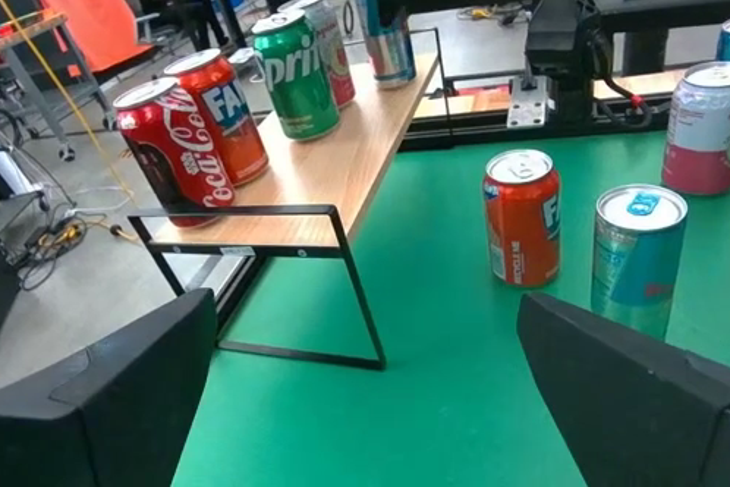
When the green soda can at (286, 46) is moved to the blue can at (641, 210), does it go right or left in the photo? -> Right.
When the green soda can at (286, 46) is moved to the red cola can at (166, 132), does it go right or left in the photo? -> Left.
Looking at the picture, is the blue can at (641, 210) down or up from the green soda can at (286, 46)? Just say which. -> Down.
